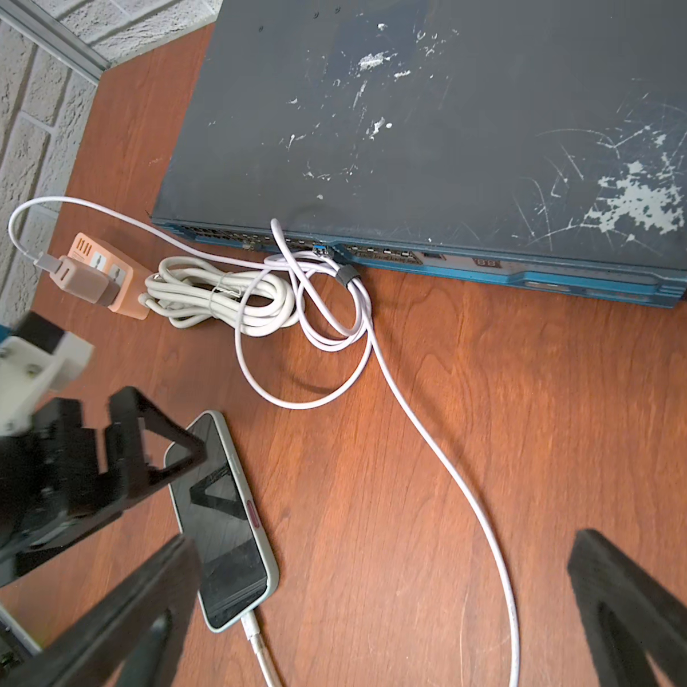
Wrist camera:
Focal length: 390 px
need to line the fingers up with the large dark grey box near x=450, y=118, which way, left or right? Use a full sentence.
Answer:
The large dark grey box is positioned to the gripper's right.
i need the depth for the large dark grey box
Use a full sentence.
Answer:
The large dark grey box is at a depth of 250 millimeters.
